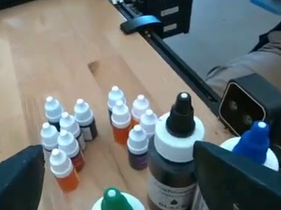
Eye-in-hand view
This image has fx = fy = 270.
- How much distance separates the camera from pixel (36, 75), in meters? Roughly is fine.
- About 0.34 meters.
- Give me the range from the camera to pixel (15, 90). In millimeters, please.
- 325 millimeters.
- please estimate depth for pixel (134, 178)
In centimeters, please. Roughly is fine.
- Estimated at 24 centimeters.
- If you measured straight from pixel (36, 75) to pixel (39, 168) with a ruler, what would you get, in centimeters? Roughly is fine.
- Around 28 centimeters.
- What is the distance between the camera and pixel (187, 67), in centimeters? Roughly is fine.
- The camera is 35 centimeters from pixel (187, 67).
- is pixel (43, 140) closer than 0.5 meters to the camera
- Yes
